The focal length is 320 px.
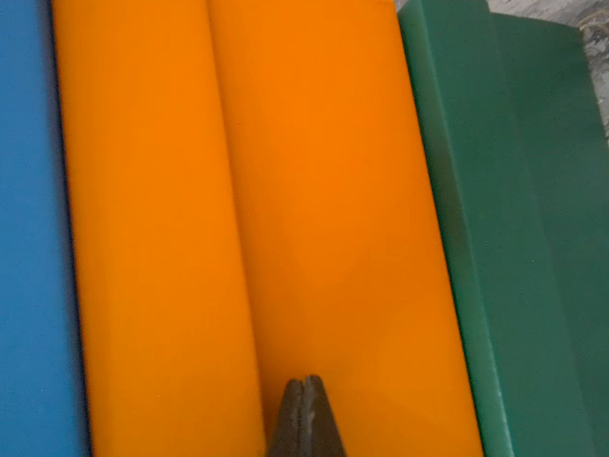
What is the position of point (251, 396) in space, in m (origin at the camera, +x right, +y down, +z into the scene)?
(-0.014, 0.040, 0.086)

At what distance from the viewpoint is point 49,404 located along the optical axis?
0.244 feet

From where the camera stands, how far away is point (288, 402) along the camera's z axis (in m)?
0.08

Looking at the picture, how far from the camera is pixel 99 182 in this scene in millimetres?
81

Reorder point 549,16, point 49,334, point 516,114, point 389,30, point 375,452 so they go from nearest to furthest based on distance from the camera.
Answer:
point 49,334 → point 375,452 → point 389,30 → point 516,114 → point 549,16

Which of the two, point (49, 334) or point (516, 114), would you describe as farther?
point (516, 114)

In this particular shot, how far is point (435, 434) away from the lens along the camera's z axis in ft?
0.36

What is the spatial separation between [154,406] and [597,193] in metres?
0.20

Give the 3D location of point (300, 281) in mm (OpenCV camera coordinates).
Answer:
(-1, 15, 101)

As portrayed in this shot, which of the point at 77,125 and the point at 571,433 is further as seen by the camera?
the point at 571,433

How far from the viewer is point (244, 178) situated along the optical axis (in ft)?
0.32

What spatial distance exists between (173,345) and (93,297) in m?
0.02

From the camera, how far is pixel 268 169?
10.1 cm

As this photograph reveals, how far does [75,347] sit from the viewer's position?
0.254ft

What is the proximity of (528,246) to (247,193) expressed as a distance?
0.11 meters

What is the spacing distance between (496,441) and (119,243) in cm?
13.1

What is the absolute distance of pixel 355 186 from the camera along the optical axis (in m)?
0.11
